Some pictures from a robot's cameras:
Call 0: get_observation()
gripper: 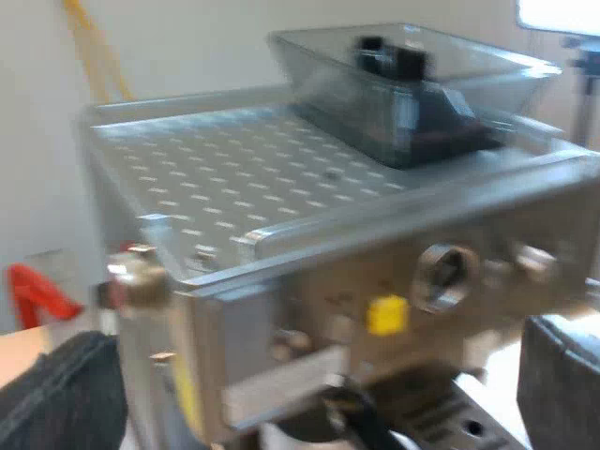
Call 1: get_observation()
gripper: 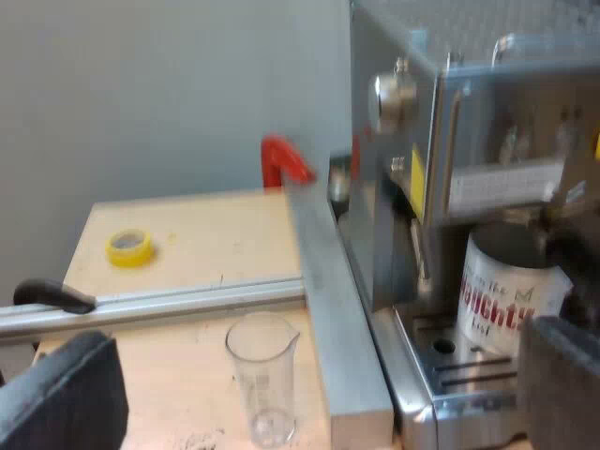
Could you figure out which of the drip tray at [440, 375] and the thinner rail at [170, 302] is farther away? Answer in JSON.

{"answer": "thinner rail"}

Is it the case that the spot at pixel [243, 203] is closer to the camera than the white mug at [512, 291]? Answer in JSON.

{"answer": false}

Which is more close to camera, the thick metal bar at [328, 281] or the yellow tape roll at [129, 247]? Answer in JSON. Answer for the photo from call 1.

{"answer": "thick metal bar"}

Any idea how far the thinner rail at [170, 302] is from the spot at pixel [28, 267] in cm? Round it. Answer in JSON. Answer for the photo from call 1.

{"answer_cm": 54}

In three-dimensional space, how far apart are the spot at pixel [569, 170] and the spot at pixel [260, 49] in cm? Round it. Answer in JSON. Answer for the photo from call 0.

{"answer_cm": 53}

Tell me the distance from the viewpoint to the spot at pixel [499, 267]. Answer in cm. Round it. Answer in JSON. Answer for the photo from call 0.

{"answer_cm": 38}

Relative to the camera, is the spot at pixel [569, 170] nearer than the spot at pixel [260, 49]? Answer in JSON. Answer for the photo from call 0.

{"answer": true}

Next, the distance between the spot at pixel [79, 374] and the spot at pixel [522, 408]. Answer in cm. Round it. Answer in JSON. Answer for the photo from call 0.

{"answer_cm": 9}

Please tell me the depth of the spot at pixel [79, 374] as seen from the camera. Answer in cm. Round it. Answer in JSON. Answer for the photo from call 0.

{"answer_cm": 10}

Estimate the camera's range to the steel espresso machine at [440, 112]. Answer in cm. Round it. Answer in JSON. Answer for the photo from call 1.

{"answer_cm": 31}

